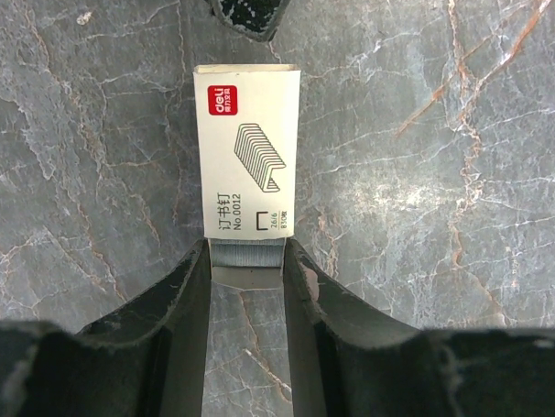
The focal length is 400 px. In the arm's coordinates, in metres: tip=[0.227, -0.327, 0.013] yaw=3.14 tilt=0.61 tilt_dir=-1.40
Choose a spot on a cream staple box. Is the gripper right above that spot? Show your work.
Cream staple box: at (247, 93)
Where the gripper would land: (247, 247)
Gap right in the image ≈ 0.004 m
Gap up in the image ≈ 0.057 m
Image right, in the arm's axes = (cos(yaw), sin(yaw)) = (cos(3.14), sin(3.14)) = (-1.000, 0.002)
Image up, in the arm's axes = (-sin(yaw), cos(yaw)) = (-0.002, -1.000)
Move = gap right × image right + gap up × image up = 0.004 × (-1.000, 0.002) + 0.057 × (-0.002, -1.000) = (-0.004, -0.057) m
Target = tip + move = (0.227, -0.327) + (-0.004, -0.057) = (0.223, -0.384) m
Length of the move = √((-0.004)² + (-0.057)²) = 0.057 m
Lined up (within 0.02 m)? 0.057 ≥ 0.02, so no
